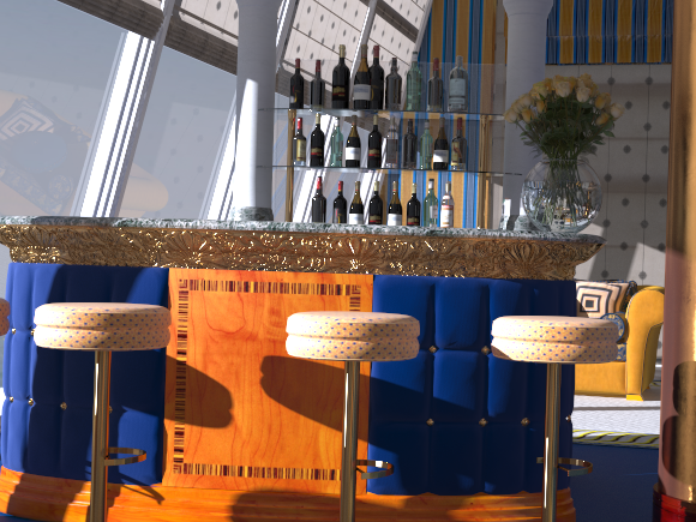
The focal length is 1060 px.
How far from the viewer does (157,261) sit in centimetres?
373

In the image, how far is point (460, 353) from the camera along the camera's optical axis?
141 inches

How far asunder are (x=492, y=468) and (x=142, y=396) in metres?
1.22

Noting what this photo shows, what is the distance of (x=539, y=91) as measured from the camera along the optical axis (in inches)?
143

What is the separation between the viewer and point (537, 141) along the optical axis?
3.69m

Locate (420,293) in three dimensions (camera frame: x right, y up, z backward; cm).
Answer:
(25, -11, -359)

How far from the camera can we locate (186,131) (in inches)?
1169

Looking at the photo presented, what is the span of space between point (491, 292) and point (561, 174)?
1.54 feet

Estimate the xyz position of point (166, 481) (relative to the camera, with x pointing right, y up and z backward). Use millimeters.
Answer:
(-613, -752, -3720)

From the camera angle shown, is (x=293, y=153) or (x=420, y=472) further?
(x=293, y=153)

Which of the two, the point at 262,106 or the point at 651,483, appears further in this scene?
the point at 262,106

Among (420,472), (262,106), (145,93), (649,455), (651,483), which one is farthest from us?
(145,93)

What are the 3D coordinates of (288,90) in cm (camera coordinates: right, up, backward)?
(-27, 79, -502)

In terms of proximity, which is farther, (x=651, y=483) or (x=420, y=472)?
(x=651, y=483)

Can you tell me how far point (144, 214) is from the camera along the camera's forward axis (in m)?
29.1

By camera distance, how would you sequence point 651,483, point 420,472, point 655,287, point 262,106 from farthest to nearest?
point 655,287 > point 262,106 > point 651,483 > point 420,472

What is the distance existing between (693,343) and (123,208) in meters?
26.1

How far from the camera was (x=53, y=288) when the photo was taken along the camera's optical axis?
387cm

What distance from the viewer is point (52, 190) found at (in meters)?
27.4

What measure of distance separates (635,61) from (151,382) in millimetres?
7117

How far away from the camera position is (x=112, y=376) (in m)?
3.77

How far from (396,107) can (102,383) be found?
2706mm

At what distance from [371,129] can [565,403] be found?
181cm
